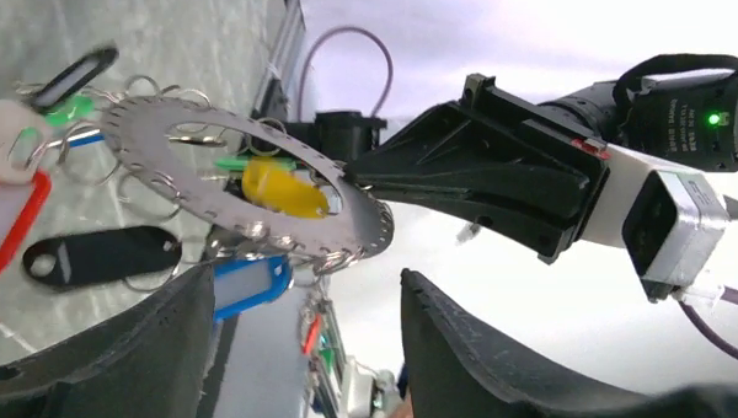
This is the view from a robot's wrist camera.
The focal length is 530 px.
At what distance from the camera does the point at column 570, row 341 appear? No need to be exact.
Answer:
About 205 centimeters from the camera.
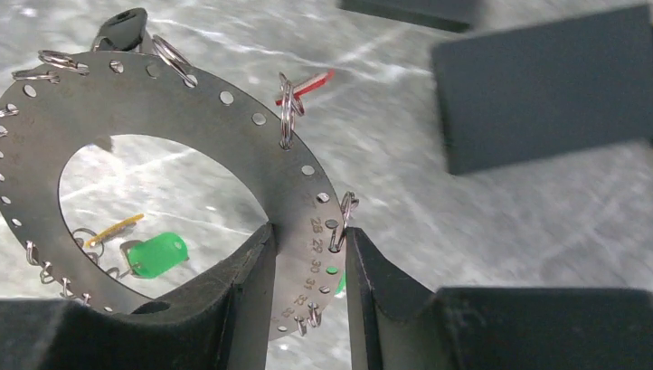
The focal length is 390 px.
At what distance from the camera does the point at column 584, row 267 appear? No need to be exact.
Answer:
About 33 centimeters from the camera.
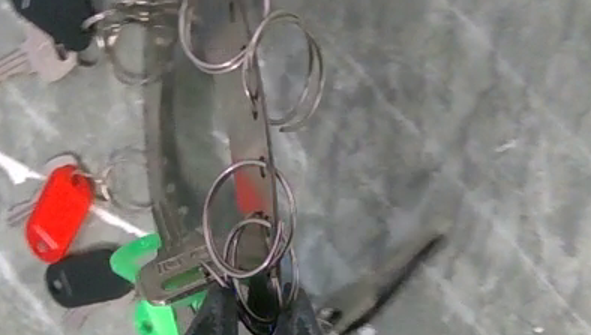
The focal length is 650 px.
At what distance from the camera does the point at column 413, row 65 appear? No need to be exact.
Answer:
About 21 centimeters from the camera.
